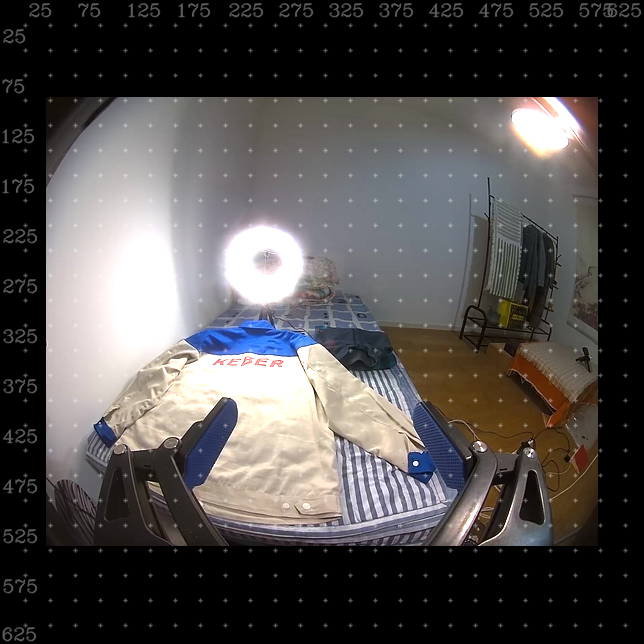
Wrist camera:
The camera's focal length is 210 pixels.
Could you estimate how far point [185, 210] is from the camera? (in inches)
31.1 inches.
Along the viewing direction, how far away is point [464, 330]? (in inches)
84.2 inches.
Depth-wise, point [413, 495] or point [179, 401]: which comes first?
Point [413, 495].
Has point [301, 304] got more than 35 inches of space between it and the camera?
Yes.
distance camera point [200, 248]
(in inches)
40.7 inches.
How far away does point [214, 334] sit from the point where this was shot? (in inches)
32.7 inches.
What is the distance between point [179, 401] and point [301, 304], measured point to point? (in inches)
41.7 inches.
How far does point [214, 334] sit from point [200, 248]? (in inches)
23.9 inches.
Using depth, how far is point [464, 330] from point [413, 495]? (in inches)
93.4 inches.
